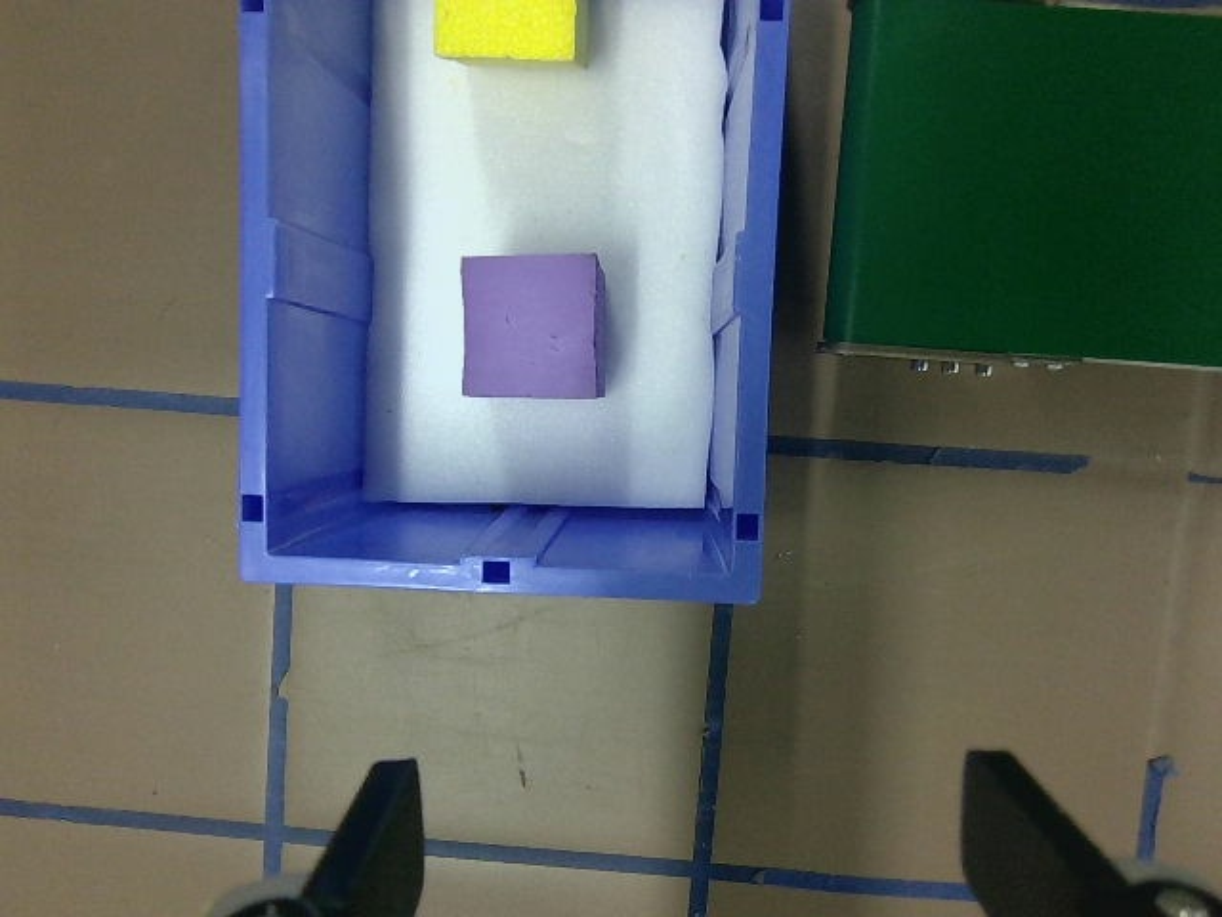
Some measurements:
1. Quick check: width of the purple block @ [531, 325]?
5.9 cm.
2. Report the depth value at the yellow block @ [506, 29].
35.9 cm.
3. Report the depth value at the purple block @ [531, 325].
37.1 cm.
